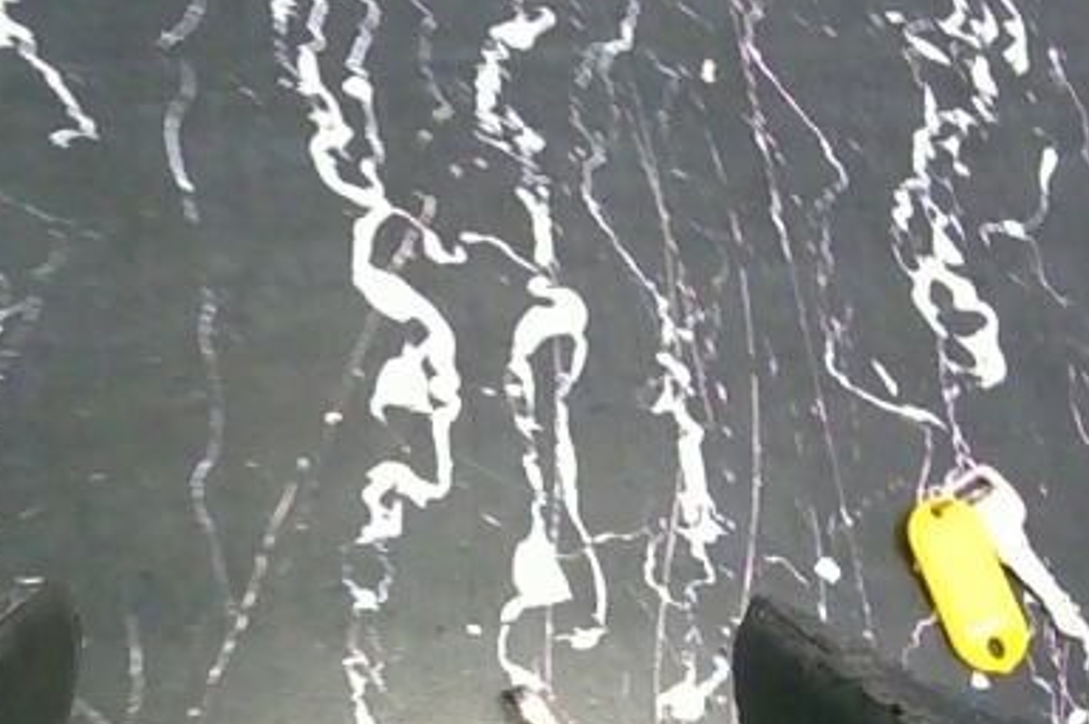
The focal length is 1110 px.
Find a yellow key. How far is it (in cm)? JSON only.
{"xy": [957, 558], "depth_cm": 29.6}
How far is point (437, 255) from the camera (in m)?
0.313
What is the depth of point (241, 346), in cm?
29.4
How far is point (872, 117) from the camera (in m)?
0.356
